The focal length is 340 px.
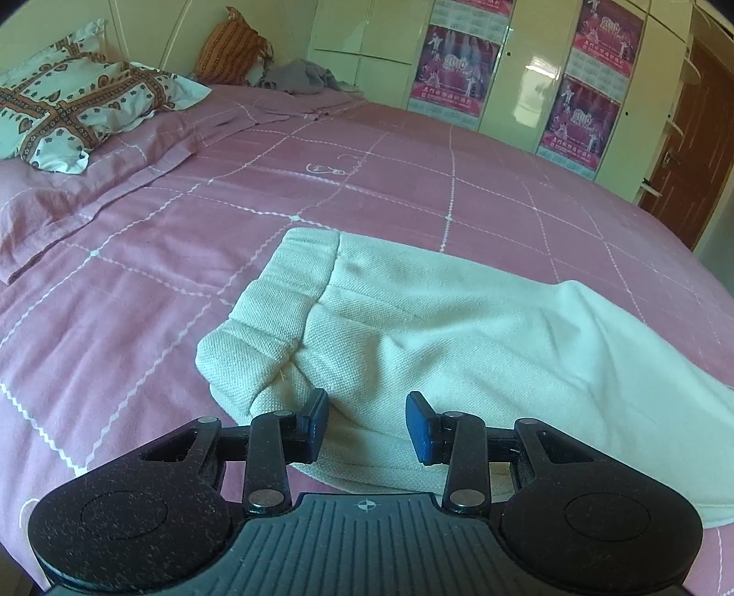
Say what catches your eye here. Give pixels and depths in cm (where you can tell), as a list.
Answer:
- pink bed (138, 257): 24.7 cm
- patterned pillow (69, 115)
- bunched waistband (266, 330): 16.2 cm
- cream pants (459, 330): 23.0 cm
- cream wardrobe (523, 87): 144.2 cm

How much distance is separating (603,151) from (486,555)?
7.586 feet

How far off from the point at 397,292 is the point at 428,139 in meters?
0.694

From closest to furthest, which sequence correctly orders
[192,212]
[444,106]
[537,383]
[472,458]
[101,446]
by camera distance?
[472,458], [101,446], [537,383], [192,212], [444,106]

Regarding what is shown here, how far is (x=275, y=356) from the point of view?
15.3 centimetres

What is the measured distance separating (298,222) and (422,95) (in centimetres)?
176.2

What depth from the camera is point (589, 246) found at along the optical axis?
48.3 cm

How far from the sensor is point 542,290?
31.3cm

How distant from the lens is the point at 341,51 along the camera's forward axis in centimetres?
151.3

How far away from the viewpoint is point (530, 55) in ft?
4.267

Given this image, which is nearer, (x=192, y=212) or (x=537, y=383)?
(x=537, y=383)

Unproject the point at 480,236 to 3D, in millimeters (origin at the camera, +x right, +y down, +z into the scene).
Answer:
(142, -100, 403)

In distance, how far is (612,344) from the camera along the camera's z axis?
27.7 cm

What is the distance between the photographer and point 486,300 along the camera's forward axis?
0.267m

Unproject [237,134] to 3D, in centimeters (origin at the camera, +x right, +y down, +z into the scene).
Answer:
(-24.0, -34.0, 54.1)

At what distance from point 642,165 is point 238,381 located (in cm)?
248.6

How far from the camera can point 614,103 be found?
1316 millimetres

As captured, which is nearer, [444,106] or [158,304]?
[158,304]
